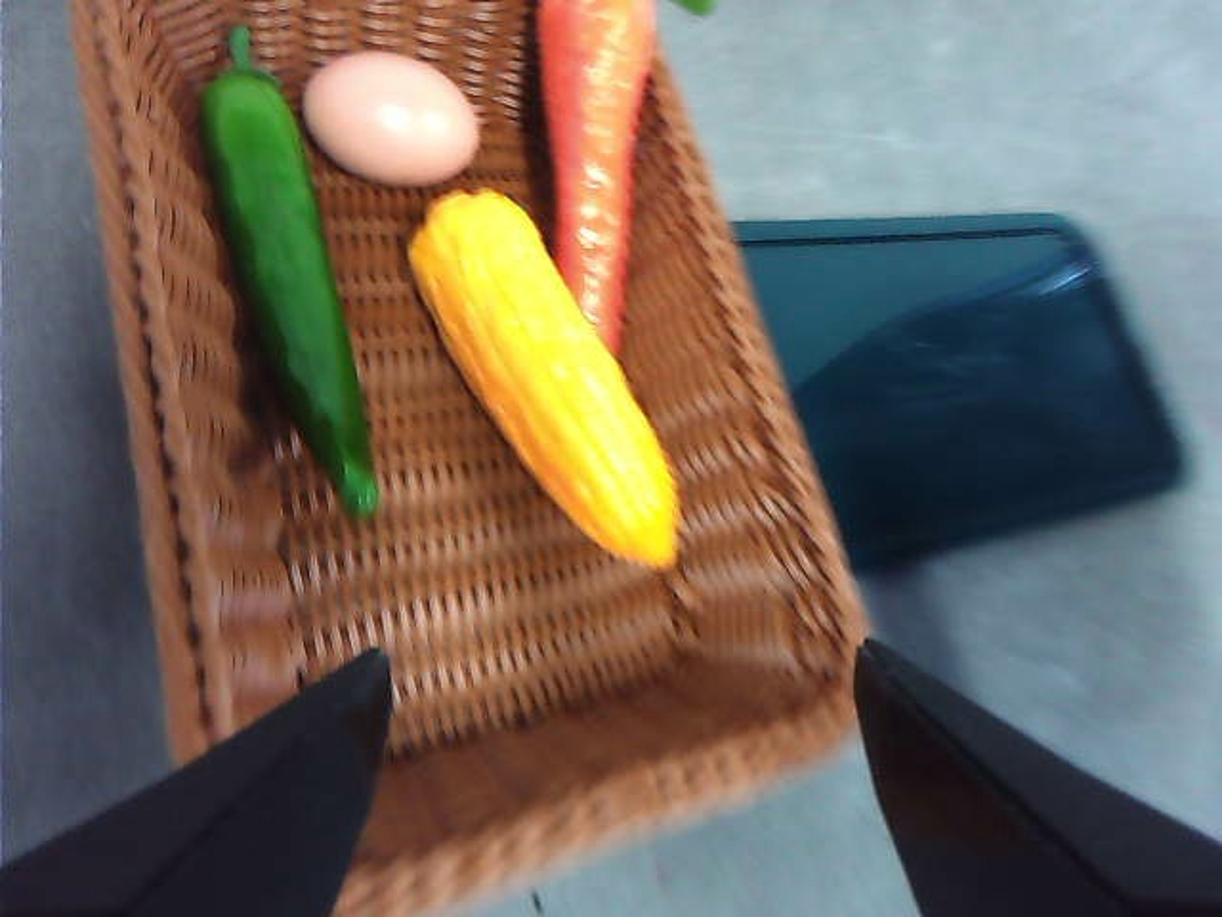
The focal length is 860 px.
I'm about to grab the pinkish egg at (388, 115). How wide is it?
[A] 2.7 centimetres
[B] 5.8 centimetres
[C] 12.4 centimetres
[B]
